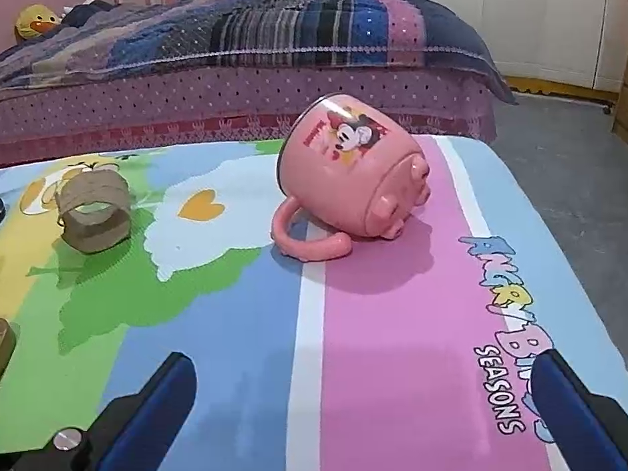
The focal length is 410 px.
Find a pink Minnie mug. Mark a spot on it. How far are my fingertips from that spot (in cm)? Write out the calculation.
Where the fingertips would meet: pixel (364, 346), depth ~ 12.9 cm
Pink Minnie mug: pixel (353, 172), depth ~ 21.9 cm
Forward = object depth - fingertip depth = 21.9 - 12.9 = 9.0 cm
Right of the fingertips ~ -0.5 cm
Down from the fingertips ~ -6.9 cm
Total distance = sqrt(forward**2 + right**2 + down**2) = sqrt(9.0**2 + (-0.5)**2 + (-6.9)**2) = 11.4 cm
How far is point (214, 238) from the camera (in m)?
0.256
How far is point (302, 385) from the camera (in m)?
0.171
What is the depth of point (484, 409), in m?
0.159
